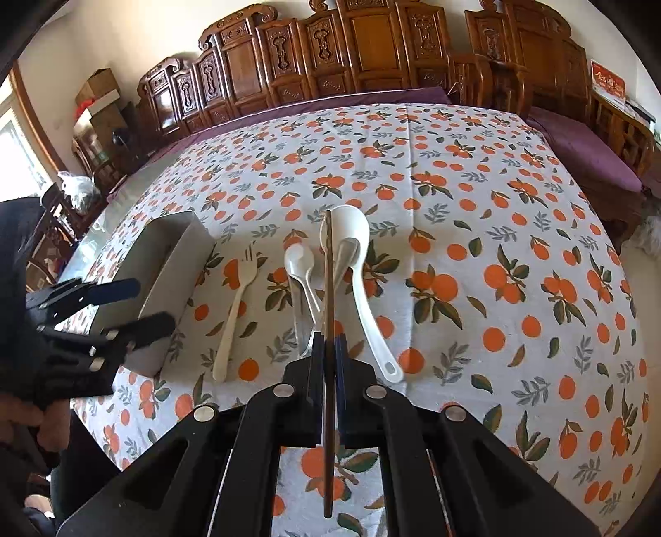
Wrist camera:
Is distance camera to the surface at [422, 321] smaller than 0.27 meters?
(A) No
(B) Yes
B
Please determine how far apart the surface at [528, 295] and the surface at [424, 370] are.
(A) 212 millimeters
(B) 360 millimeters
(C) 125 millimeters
C
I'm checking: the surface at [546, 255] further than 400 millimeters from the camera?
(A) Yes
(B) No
B
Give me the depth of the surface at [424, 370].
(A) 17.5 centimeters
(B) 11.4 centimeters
A
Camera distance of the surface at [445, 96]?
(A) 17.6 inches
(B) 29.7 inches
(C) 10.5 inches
B
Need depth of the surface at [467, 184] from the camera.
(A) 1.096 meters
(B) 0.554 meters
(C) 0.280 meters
C
